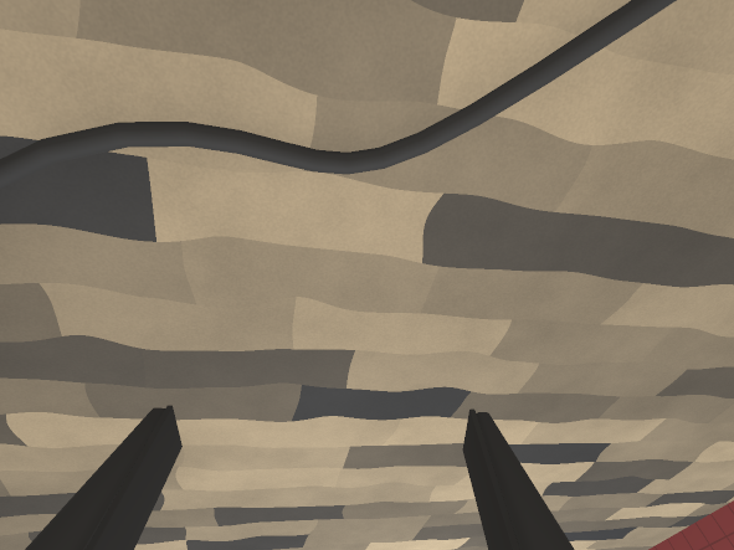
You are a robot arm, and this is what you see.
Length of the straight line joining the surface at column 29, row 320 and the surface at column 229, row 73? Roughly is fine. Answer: 0.10m
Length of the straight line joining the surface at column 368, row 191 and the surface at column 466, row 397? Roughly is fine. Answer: 0.11m
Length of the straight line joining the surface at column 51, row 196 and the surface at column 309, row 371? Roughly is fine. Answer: 0.10m
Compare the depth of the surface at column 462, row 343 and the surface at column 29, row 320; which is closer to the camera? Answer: the surface at column 29, row 320
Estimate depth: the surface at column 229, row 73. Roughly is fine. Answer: 0.09m
